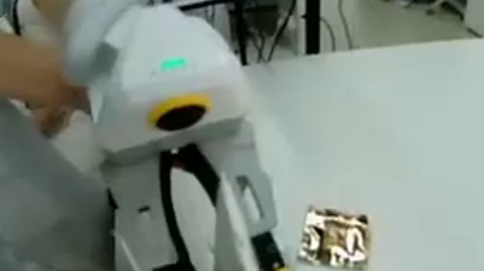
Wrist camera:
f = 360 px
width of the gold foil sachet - 62mm
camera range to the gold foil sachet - 320mm
